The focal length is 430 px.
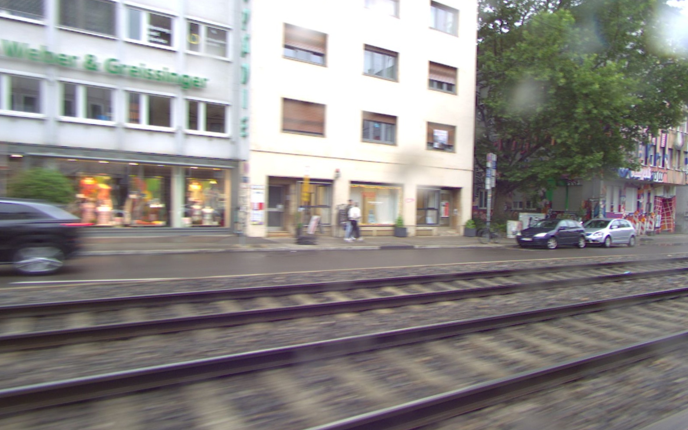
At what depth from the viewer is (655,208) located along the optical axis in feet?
128

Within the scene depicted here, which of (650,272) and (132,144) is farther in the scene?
(132,144)

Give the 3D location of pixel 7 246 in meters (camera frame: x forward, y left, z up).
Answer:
(8.40, 6.76, -0.61)

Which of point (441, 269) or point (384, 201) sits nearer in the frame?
point (441, 269)

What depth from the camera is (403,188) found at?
23252 millimetres

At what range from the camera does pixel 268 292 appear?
7.28 meters

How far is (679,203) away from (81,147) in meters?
49.9

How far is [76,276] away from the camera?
350 inches

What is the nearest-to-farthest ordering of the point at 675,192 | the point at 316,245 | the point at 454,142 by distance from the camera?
the point at 316,245 < the point at 454,142 < the point at 675,192

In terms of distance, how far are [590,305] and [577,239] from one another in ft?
57.4

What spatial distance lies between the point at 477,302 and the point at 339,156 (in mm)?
14721

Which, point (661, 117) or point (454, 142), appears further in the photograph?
point (661, 117)

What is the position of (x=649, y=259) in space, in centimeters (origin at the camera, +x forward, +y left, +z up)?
(1443, -1008, -140)

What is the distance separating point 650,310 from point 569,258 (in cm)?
729

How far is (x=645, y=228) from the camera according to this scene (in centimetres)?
3611

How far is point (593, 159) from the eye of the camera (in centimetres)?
2708

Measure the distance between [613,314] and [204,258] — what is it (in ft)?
31.7

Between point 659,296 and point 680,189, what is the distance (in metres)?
43.4

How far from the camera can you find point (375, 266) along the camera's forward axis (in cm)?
1049

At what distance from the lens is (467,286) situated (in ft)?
29.3

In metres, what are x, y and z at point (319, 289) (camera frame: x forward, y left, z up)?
(7.84, 0.46, -1.32)

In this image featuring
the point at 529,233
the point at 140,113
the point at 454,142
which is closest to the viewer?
the point at 140,113

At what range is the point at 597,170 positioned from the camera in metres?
28.4
